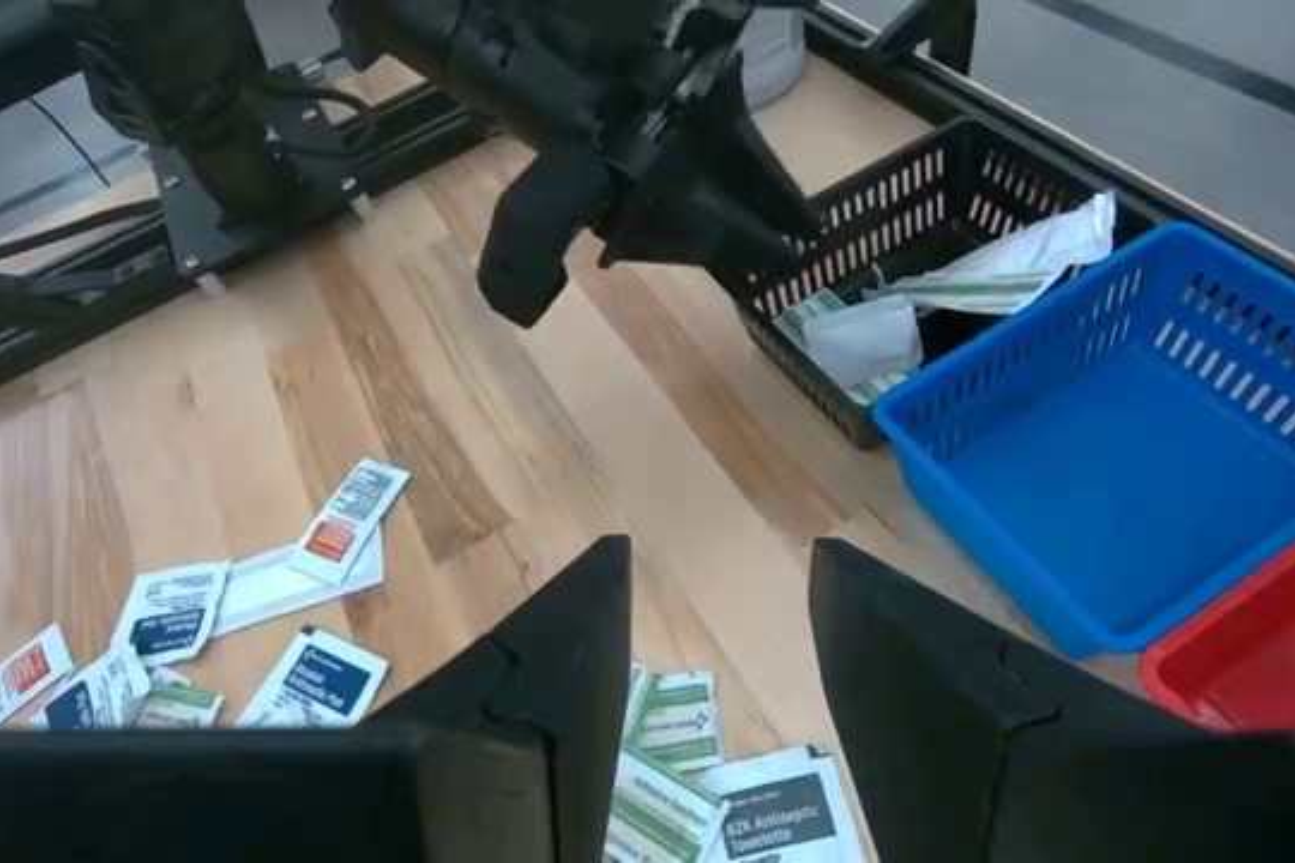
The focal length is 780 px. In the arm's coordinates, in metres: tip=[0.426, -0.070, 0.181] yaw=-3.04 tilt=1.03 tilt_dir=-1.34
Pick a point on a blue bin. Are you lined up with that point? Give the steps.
Blue bin: at (1171, 415)
Going straight down, the gripper lands at: (798, 826)
Gap right in the picture ~ 0.167 m
Gap up in the picture ~ 0.144 m
Picture right, in the arm's axes = (cos(yaw), sin(yaw)) = (cos(-3.04), sin(-3.04)) = (-0.995, -0.101)
Picture up, in the arm's axes = (-sin(yaw), cos(yaw)) = (0.101, -0.995)
Move = gap right * picture right + gap up * picture up = 0.167 * (-0.995, -0.101) + 0.144 * (0.101, -0.995) = (-0.152, -0.160) m
New position = tip + move = (0.426, -0.070) + (-0.152, -0.160) = (0.274, -0.230) m
Distance to move = sqrt((-0.152)**2 + (-0.160)**2) = 0.221 m
Lined up (within 0.02 m)? 0.221 >= 0.02, so no
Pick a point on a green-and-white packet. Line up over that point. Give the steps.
Green-and-white packet: at (677, 732)
Going straight down, the gripper lands at: (798, 826)
Gap right in the picture ~ -0.040 m
Gap up in the picture ~ 0.033 m
Picture right, in the arm's axes = (cos(yaw), sin(yaw)) = (cos(-3.04), sin(-3.04)) = (-0.995, -0.101)
Picture up, in the arm's axes = (-sin(yaw), cos(yaw)) = (0.101, -0.995)
Move = gap right * picture right + gap up * picture up = -0.040 * (-0.995, -0.101) + 0.033 * (0.101, -0.995) = (0.043, -0.029) m
New position = tip + move = (0.426, -0.070) + (0.043, -0.029) = (0.469, -0.099) m
Distance to move = sqrt(0.043**2 + (-0.029)**2) = 0.052 m
Lined up before the move (within 0.02 m)? 0.052 >= 0.02, so no
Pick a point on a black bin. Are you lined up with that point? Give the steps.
Black bin: at (970, 183)
Going straight down, the gripper lands at: (798, 826)
Gap right in the picture ~ 0.118 m
Gap up in the picture ~ 0.276 m
Picture right, in the arm's axes = (cos(yaw), sin(yaw)) = (cos(-3.04), sin(-3.04)) = (-0.995, -0.101)
Picture up, in the arm's axes = (-sin(yaw), cos(yaw)) = (0.101, -0.995)
Move = gap right * picture right + gap up * picture up = 0.118 * (-0.995, -0.101) + 0.276 * (0.101, -0.995) = (-0.090, -0.287) m
New position = tip + move = (0.426, -0.070) + (-0.090, -0.287) = (0.336, -0.357) m
Distance to move = sqrt((-0.090)**2 + (-0.287)**2) = 0.301 m
Lined up (within 0.02 m)? 0.301 >= 0.02, so no
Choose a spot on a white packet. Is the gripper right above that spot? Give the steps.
White packet: at (37, 667)
Going straight down, the gripper lands at: (798, 826)
Gap right in the picture ~ -0.336 m
Gap up in the picture ~ 0.076 m
Picture right, in the arm's axes = (cos(yaw), sin(yaw)) = (cos(-3.04), sin(-3.04)) = (-0.995, -0.101)
Picture up, in the arm's axes = (-sin(yaw), cos(yaw)) = (0.101, -0.995)
Move = gap right * picture right + gap up * picture up = -0.336 * (-0.995, -0.101) + 0.076 * (0.101, -0.995) = (0.342, -0.042) m
New position = tip + move = (0.426, -0.070) + (0.342, -0.042) = (0.768, -0.112) m
Distance to move = sqrt(0.342**2 + (-0.042)**2) = 0.345 m
Lined up (within 0.02 m)? 0.345 >= 0.02, so no
